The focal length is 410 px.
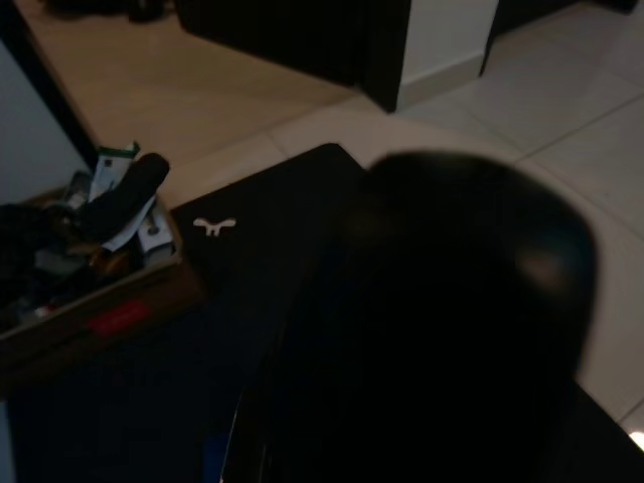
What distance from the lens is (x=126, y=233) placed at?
2.446 feet

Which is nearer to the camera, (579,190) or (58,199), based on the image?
(58,199)

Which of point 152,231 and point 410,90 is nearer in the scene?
point 152,231

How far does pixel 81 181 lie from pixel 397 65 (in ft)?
2.775

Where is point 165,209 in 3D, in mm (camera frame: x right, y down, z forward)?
(-290, -42, 763)

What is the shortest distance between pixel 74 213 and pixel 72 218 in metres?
0.010

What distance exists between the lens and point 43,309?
704 mm

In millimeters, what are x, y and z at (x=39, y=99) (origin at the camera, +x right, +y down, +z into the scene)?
(-463, -218, 674)

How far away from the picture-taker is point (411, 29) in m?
1.070

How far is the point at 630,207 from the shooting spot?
1029 mm

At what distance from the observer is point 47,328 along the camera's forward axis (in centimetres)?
63.2

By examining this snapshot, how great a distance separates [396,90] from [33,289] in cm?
101.0

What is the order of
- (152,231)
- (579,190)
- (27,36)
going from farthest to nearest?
(579,190) > (152,231) > (27,36)

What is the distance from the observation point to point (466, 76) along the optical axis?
4.439 ft

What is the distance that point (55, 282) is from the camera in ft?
2.179

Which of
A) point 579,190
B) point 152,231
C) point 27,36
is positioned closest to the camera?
point 27,36

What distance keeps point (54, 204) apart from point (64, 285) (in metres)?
0.179

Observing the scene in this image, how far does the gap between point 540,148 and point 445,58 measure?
38.6 centimetres

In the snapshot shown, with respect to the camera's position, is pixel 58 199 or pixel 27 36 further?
pixel 58 199

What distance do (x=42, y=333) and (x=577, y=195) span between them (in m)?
1.196

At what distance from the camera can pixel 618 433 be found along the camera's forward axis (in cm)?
67.0

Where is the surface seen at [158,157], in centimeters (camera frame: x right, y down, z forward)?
(-30.6, -14.1, 77.3)

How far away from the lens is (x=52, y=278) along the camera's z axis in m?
0.665
